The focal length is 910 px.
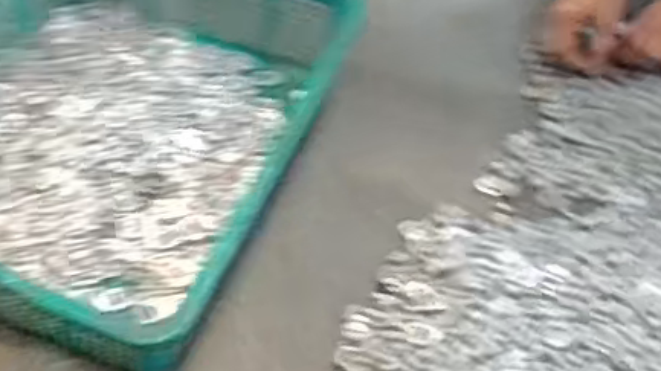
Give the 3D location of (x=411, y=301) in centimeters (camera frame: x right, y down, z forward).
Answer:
(7.6, 10.9, 86.0)

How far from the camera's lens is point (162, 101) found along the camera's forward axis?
0.966m

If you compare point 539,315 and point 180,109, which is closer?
point 539,315

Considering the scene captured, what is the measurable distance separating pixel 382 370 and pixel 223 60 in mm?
414

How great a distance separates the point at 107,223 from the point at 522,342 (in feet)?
1.294

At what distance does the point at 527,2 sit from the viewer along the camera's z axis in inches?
44.20

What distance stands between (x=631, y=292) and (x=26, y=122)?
1.997 ft

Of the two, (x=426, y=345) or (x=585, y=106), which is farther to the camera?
(x=585, y=106)

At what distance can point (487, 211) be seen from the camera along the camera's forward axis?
0.942m

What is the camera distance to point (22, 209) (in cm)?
85.9

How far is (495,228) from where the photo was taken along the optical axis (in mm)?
925

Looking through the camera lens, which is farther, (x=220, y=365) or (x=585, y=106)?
(x=585, y=106)

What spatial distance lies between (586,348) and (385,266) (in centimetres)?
21.1

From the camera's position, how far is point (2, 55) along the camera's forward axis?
0.967 m

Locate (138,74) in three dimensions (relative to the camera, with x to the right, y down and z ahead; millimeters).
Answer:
(-211, -122, 987)

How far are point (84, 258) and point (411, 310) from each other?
0.309 m

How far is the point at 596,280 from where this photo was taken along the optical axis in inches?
33.36

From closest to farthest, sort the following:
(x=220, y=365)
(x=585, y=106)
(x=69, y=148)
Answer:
(x=220, y=365), (x=69, y=148), (x=585, y=106)

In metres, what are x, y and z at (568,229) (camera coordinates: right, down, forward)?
(0.238, 0.045, 0.926)

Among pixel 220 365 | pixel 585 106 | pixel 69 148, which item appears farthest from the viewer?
pixel 585 106

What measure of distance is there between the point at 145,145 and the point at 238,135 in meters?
0.110

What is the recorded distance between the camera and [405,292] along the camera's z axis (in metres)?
0.872

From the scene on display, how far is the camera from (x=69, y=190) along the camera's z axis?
0.871 m
